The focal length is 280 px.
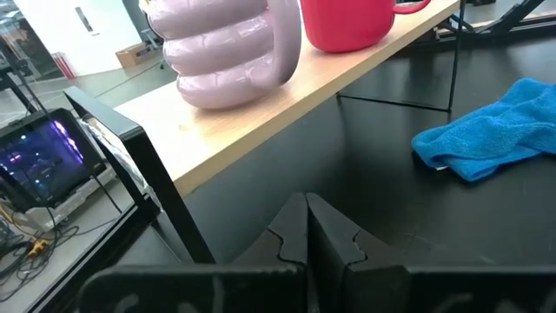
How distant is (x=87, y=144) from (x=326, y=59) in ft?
7.831

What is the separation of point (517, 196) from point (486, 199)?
0.026 meters

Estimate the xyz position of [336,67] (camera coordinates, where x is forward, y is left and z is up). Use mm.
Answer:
(236, -47, 77)

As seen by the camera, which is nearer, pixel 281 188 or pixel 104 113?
pixel 104 113

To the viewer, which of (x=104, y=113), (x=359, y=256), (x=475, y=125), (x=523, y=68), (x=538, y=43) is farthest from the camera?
(x=538, y=43)

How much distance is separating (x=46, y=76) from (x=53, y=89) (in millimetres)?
239

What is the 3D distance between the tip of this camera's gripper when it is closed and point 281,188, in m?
0.249

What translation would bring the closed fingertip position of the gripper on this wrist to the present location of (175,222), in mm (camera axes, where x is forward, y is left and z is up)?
(35, 64, -13)

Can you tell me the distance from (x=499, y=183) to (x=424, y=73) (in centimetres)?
31.8

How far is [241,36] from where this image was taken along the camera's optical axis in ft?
0.576

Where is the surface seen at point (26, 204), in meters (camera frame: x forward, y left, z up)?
(1.795, 1.639, -0.293)

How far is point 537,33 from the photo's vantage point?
1.801 feet

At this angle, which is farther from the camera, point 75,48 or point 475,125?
point 75,48

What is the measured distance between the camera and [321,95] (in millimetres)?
211

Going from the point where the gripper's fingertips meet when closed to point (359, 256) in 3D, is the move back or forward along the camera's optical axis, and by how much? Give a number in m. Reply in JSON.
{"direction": "back", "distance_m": 0.050}

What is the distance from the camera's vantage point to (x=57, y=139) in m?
1.947

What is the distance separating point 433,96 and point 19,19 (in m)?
5.898

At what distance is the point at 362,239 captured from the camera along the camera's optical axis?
68mm

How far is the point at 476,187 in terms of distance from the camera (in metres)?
0.282

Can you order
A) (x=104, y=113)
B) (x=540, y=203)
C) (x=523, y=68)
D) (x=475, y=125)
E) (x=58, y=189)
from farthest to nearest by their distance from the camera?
1. (x=58, y=189)
2. (x=523, y=68)
3. (x=475, y=125)
4. (x=540, y=203)
5. (x=104, y=113)

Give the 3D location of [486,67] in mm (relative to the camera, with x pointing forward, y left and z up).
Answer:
(490, -364, 162)

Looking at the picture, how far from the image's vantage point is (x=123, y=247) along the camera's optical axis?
1.104 feet

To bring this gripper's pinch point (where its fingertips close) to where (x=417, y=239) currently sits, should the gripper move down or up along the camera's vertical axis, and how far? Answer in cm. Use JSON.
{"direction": "down", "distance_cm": 5.3}

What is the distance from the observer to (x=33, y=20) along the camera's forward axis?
429.0 cm

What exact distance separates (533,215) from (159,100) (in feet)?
1.172

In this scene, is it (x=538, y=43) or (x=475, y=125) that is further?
(x=538, y=43)

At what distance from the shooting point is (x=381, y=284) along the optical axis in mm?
44
